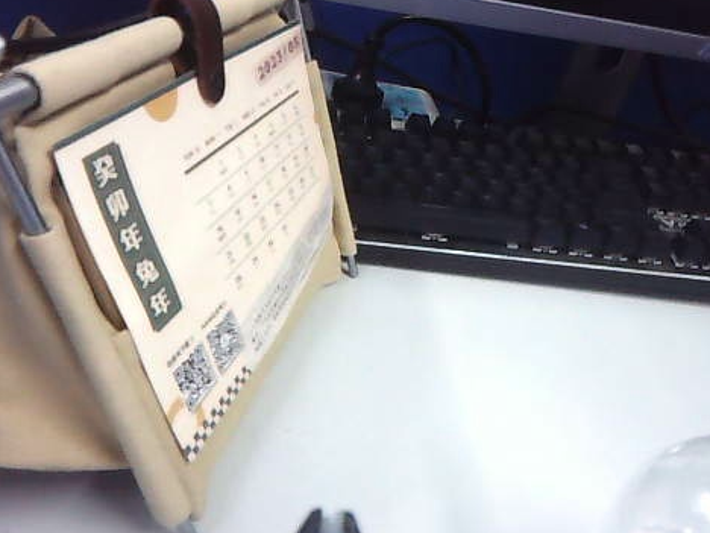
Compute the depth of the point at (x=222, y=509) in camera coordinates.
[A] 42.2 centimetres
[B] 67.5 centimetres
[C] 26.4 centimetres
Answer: C
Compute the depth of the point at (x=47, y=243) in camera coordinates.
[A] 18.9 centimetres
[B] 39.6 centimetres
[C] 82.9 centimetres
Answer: A
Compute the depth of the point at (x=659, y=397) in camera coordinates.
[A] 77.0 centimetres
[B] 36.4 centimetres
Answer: B
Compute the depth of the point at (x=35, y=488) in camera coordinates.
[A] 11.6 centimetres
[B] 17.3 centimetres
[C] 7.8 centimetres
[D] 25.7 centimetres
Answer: D
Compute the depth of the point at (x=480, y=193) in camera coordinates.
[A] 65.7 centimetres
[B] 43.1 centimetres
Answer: B
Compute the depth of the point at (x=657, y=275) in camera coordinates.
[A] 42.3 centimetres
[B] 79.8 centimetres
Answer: A
